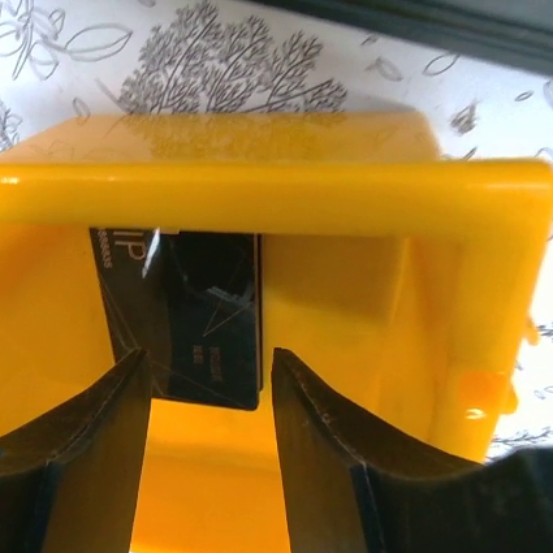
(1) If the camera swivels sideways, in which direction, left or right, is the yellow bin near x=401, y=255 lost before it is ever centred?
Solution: left
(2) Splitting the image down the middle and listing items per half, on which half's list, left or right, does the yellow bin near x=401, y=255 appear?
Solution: right
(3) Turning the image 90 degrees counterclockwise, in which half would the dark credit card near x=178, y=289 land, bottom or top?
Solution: bottom
